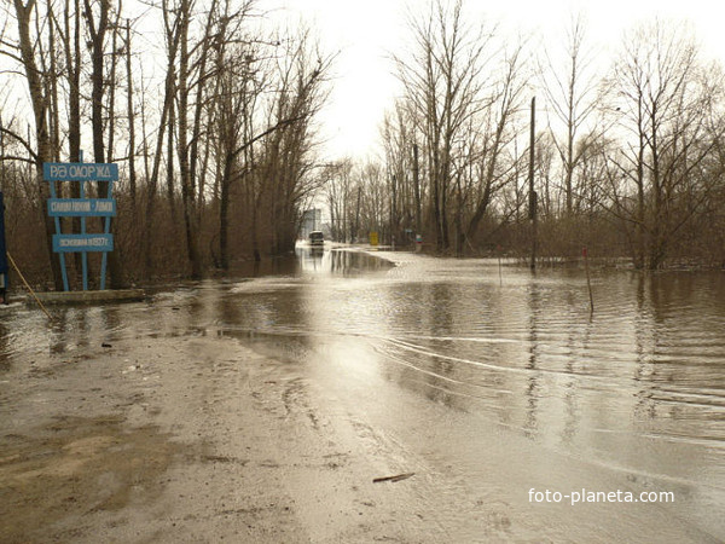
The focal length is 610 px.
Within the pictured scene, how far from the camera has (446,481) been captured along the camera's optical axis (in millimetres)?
3885

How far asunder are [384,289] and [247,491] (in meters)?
13.7

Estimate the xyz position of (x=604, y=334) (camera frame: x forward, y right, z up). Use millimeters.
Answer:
(9273, 3654, -938)

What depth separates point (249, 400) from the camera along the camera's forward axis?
581cm

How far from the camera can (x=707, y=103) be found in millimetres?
23547

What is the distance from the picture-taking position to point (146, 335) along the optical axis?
9656 mm

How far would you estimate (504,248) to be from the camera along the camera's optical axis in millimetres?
43938

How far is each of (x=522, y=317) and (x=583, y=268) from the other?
16.0 meters

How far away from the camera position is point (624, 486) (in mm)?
3820

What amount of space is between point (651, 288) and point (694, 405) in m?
11.9

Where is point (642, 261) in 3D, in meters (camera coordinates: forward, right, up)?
(23.64, 10.75, 0.39)

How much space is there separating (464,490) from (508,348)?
4.76 metres

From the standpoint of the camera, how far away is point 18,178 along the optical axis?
2588cm

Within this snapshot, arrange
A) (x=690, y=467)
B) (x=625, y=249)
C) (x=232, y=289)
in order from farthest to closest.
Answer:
1. (x=625, y=249)
2. (x=232, y=289)
3. (x=690, y=467)

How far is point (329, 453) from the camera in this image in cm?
439

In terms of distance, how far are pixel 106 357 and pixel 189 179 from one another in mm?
15419

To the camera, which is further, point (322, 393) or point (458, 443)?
point (322, 393)

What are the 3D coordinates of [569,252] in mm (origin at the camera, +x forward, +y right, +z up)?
(29688, 10005, 963)

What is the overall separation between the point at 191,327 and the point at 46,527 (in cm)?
733

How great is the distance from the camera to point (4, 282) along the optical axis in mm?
10781

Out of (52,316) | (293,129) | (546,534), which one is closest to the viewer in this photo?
(546,534)

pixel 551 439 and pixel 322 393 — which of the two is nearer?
pixel 551 439

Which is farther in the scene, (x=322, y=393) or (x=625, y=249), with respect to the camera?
(x=625, y=249)
